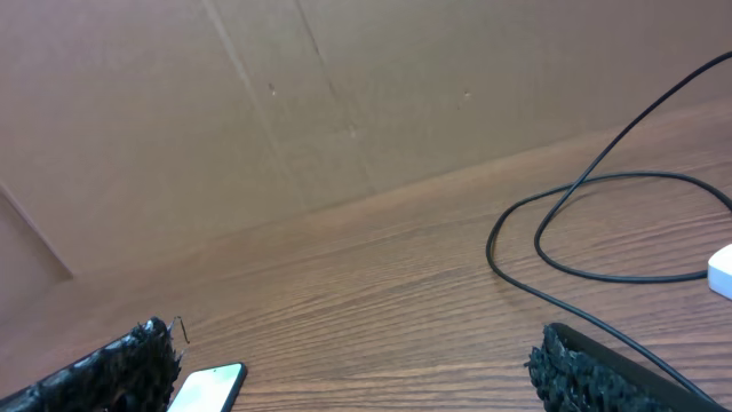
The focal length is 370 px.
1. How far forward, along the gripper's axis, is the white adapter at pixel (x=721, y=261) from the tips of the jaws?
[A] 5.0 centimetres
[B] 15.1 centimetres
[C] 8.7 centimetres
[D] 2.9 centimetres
[B] 15.1 centimetres
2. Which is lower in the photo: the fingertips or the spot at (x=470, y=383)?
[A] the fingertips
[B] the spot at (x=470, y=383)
[B] the spot at (x=470, y=383)
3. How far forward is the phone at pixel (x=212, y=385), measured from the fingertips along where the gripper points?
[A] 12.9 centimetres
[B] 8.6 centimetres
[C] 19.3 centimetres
[C] 19.3 centimetres
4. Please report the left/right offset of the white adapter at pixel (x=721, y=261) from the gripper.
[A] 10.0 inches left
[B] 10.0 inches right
[B] 10.0 inches right
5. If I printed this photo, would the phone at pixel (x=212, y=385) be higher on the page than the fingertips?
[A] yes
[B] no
[B] no
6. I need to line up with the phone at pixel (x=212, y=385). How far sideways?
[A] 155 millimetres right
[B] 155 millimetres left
[B] 155 millimetres left
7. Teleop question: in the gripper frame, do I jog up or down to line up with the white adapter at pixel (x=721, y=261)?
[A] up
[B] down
[B] down
